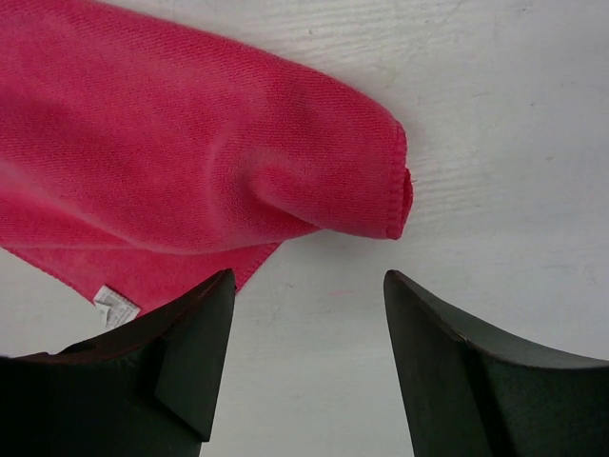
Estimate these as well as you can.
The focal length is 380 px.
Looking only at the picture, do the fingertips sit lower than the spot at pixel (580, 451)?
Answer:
No.
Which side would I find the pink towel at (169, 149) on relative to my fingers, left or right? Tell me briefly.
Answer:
Pretty sure it's left.
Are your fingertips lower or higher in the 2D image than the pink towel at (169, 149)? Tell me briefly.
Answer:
In the 2D image, the fingertips appear lower than the pink towel at (169, 149).
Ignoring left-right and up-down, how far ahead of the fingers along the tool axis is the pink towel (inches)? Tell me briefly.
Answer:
Roughly 2.4 inches ahead of the tips.
